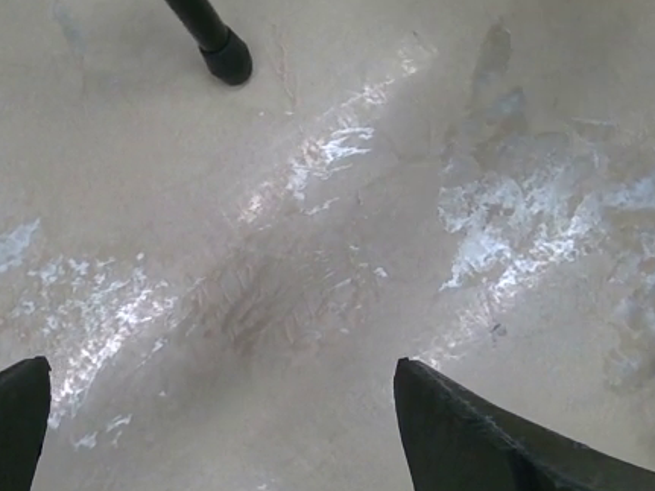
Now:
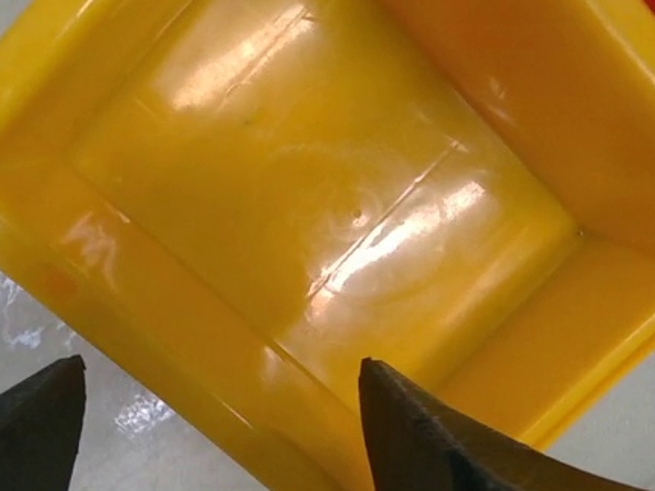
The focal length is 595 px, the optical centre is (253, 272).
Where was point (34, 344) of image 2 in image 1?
[92, 444]
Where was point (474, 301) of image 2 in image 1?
hidden
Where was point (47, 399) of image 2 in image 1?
on the gripper
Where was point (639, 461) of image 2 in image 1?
out of view
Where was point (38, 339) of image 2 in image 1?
[95, 441]
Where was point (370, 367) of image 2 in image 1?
on the gripper
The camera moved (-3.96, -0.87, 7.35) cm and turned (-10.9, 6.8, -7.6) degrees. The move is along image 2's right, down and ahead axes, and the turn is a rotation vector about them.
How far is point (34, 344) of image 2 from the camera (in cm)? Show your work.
Same point in image 1: (92, 444)
Lens distortion: small
Corrected for the turn = (92, 444) rotated by (10.9, -6.8, 7.6) degrees = (6, 304)
Parallax in y = 304 − 344 = -40 px
Pixels from centre = 304 − 272 = 32 px
Depth = (focal length × move down − pixels from centre × move ahead) ÷ parallax = (595 × (-0.87) − 32 × 7.35) ÷ (-40) = (-517.65 − 235.2) ÷ (-40) = -752.85 ÷ (-40) = 18.8 cm
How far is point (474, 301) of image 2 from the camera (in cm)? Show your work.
Same point in image 1: hidden, so can't triangulate
Depth ≈ 20.1 cm
